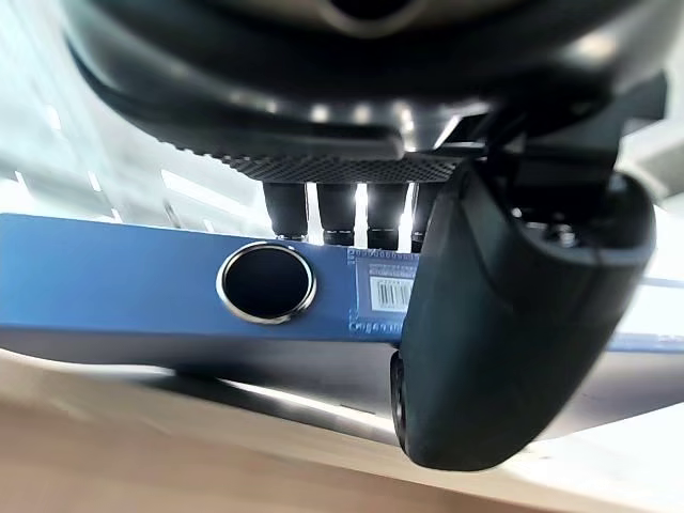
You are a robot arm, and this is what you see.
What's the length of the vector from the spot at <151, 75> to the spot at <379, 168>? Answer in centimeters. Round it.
Roughly 5 cm.
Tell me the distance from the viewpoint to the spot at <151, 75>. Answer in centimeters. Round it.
Roughly 5 cm.
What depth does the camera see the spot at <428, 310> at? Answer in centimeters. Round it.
Roughly 7 cm.
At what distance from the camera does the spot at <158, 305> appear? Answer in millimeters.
Roughly 101 mm.
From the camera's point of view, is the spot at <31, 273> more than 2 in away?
Yes.
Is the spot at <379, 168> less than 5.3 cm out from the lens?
No.
